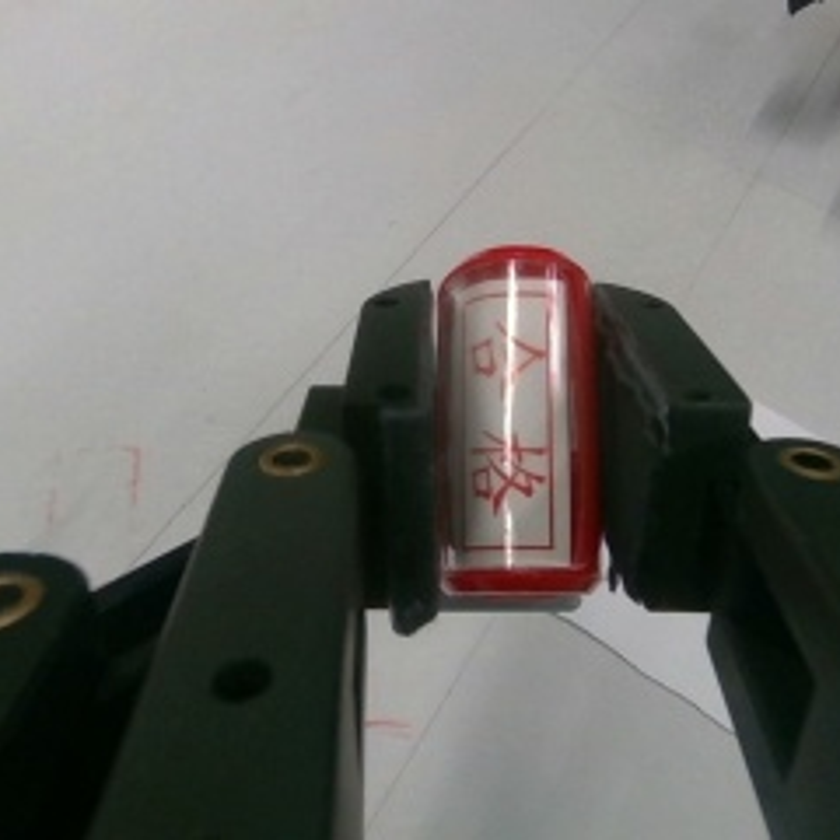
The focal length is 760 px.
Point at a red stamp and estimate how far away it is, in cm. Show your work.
Position in the image: (516, 425)
Edges: (516, 246), (516, 603)
Apparent size = 603 - 246 = 357 px
Actual size ≈ 4.9 cm
Depth = focal length · actual size / apparent size = 760 · 4.9 / 357 = 10.4 cm
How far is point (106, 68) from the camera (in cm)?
30.7
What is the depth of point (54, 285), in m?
0.254
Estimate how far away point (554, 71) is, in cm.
34.0
